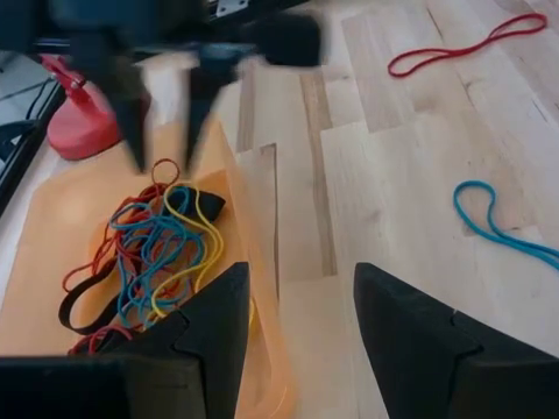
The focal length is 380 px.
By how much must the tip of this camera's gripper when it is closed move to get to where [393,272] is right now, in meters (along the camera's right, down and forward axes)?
(0.070, 0.023, 0.147)

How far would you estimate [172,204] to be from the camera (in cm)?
33.8

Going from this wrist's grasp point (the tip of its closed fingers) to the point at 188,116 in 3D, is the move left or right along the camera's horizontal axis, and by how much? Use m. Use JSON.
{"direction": "left", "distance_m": 0.061}

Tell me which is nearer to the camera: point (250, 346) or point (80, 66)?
point (80, 66)

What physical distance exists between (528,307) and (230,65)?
0.714 feet

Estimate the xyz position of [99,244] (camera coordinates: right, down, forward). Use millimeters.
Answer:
(-175, 35, 361)

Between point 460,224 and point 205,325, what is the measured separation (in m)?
0.239

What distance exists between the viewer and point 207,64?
203 millimetres

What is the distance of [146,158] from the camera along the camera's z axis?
0.236m

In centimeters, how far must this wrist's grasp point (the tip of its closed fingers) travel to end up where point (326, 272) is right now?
16.7

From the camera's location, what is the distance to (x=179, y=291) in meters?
0.294

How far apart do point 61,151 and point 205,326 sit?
49.4 centimetres

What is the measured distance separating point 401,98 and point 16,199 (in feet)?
1.534

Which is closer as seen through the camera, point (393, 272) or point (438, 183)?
point (393, 272)

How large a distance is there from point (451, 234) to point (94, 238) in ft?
1.053

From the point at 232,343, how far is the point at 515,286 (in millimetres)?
214

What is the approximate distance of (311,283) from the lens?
271 millimetres

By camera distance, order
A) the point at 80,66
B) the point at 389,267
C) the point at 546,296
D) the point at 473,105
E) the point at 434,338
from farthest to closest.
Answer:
the point at 473,105
the point at 389,267
the point at 546,296
the point at 80,66
the point at 434,338

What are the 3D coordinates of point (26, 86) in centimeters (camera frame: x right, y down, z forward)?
(-204.9, -99.3, 297.2)

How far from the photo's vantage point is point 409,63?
38.3cm

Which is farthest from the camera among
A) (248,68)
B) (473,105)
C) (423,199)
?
(248,68)

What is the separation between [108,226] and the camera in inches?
13.15

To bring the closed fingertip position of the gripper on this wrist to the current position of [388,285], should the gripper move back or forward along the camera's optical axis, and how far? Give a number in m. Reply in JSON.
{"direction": "back", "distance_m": 0.020}

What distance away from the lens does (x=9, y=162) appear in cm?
49.5

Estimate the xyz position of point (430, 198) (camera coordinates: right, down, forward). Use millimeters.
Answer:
(112, -8, 282)

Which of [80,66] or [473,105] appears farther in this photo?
[473,105]

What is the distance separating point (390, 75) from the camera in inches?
15.00
